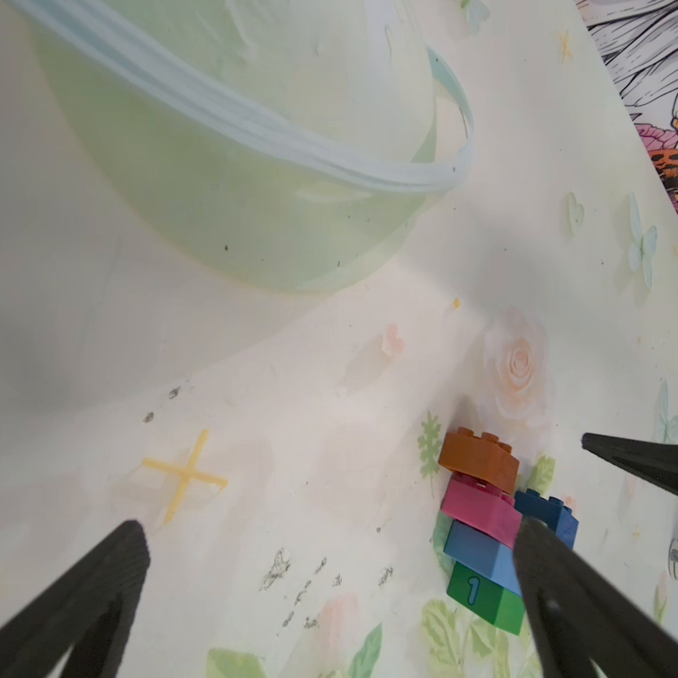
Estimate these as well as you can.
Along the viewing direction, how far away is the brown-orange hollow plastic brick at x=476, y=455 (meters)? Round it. 0.21 meters.
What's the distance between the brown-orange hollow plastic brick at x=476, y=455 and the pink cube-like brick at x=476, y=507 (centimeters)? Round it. 3 centimeters.
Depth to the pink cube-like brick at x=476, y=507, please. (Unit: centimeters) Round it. 22 centimeters.
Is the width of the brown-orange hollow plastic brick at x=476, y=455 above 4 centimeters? No.
